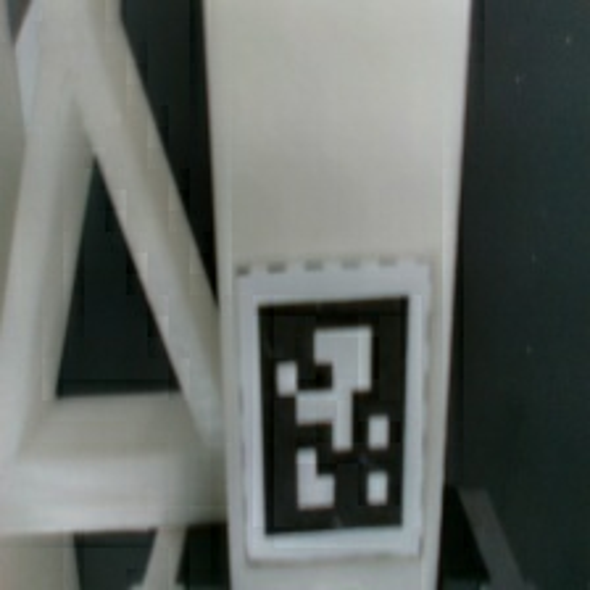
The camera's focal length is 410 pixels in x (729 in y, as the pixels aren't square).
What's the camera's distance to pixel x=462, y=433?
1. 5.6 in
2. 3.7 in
2
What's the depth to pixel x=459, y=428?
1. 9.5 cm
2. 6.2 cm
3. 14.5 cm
1
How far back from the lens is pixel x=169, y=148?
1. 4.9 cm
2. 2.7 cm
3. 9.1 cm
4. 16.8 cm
3
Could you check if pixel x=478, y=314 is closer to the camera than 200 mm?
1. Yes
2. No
1
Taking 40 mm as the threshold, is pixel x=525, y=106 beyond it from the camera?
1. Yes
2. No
1
